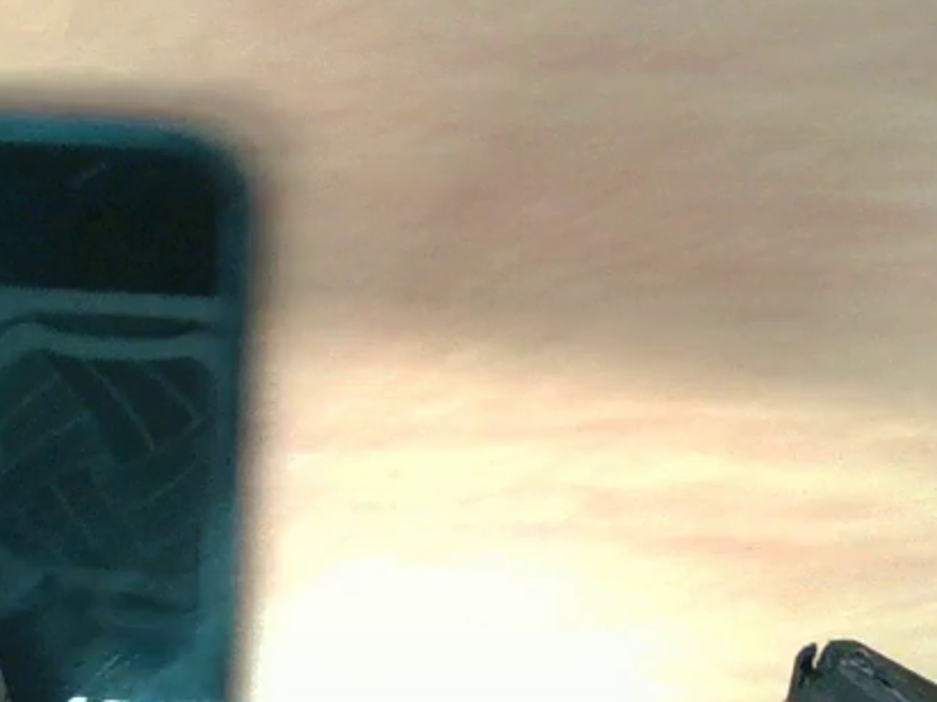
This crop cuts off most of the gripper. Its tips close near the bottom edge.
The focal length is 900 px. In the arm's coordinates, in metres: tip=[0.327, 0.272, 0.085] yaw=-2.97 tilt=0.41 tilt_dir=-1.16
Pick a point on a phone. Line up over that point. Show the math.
Phone: pixel (55, 276)
Where the gripper would land: (438, 530)
Gap right in the picture ~ -0.069 m
Gap up in the picture ~ 0.047 m
Picture right, in the arm's axes = (cos(yaw), sin(yaw)) = (cos(-2.97), sin(-2.97)) = (-0.985, -0.171)
Picture up, in the arm's axes = (-sin(yaw), cos(yaw)) = (0.171, -0.985)
Move = gap right * picture right + gap up * picture up = -0.069 * (-0.985, -0.171) + 0.047 * (0.171, -0.985) = (0.076, -0.034) m
Goal = tip + move = (0.327, 0.272) + (0.076, -0.034) = (0.403, 0.238) m
Length of the move = sqrt(0.076**2 + (-0.034)**2) = 0.083 m
Lined up before moving (within 0.02 m)? 0.083 >= 0.02, so no
